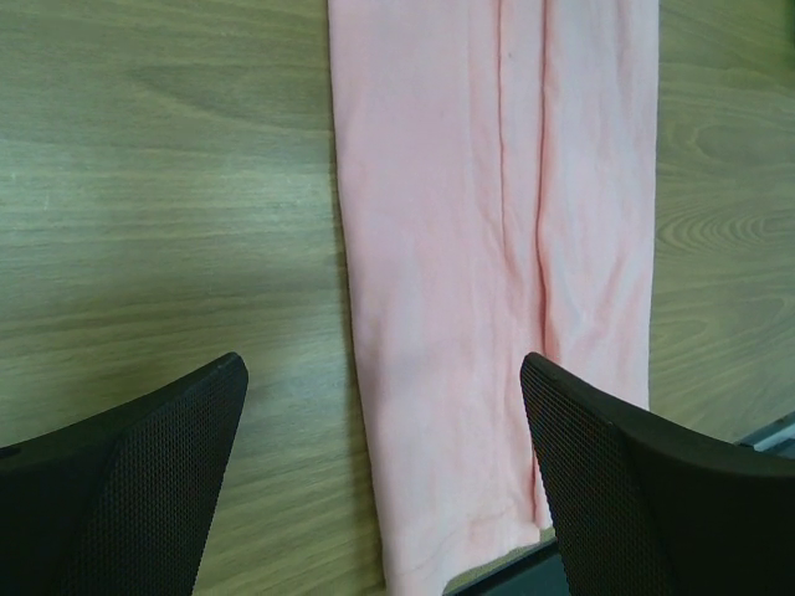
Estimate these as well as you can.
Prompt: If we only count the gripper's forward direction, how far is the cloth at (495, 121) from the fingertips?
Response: It's 0.15 m.

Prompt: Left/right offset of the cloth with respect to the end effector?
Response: 0.06 m to the right, roughly.

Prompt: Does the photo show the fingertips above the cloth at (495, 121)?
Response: No.

